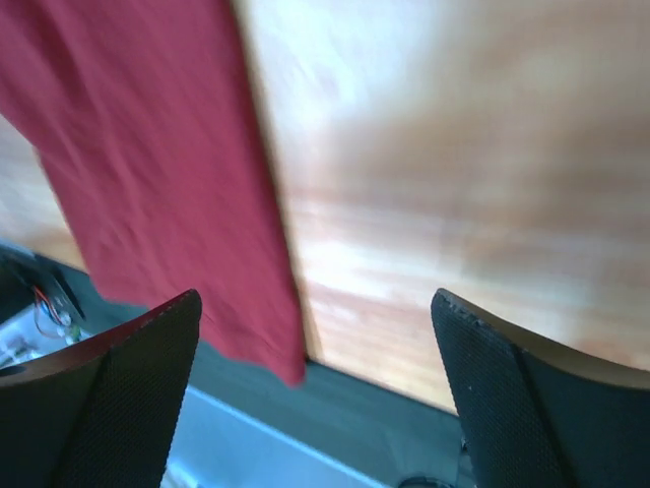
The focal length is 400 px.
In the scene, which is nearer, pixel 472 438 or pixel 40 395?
pixel 40 395

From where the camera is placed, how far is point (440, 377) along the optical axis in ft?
0.652

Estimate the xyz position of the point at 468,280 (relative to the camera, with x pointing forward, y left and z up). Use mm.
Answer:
(156, -59, -15)

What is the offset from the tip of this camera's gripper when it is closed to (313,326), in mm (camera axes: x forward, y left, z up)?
(83, 3, -29)

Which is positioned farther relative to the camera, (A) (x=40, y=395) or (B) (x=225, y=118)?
(B) (x=225, y=118)

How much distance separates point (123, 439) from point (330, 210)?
0.376ft

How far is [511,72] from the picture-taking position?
108 millimetres

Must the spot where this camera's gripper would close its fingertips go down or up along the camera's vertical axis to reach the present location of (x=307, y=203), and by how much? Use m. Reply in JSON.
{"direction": "up", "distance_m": 0.038}

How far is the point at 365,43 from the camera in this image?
12.4 cm

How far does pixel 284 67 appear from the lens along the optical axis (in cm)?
14.4

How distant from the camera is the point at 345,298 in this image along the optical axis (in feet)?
0.661

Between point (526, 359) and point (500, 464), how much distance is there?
3.0 centimetres

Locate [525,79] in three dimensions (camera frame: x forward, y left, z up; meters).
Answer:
(0.107, -0.057, 0.045)

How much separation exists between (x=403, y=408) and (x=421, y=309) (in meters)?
0.084

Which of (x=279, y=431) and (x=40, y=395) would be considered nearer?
(x=40, y=395)

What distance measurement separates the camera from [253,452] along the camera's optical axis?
0.428 metres

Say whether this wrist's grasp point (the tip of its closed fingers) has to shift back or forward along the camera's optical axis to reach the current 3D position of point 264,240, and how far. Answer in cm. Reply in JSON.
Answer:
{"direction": "forward", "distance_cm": 4.8}

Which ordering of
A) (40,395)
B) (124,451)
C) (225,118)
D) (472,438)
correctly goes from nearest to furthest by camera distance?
1. (40,395)
2. (124,451)
3. (472,438)
4. (225,118)

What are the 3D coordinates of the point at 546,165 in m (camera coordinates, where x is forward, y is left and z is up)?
(0.117, -0.068, 0.023)

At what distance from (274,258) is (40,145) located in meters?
0.190

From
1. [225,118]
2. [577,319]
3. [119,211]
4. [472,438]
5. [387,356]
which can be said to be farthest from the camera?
[119,211]

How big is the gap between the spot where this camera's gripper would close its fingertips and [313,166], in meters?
0.054

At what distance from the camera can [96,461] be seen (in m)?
0.077

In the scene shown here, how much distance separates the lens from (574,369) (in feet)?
0.234

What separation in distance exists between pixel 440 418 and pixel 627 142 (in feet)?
0.554

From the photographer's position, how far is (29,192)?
0.344 m

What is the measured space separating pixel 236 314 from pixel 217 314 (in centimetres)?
1.5
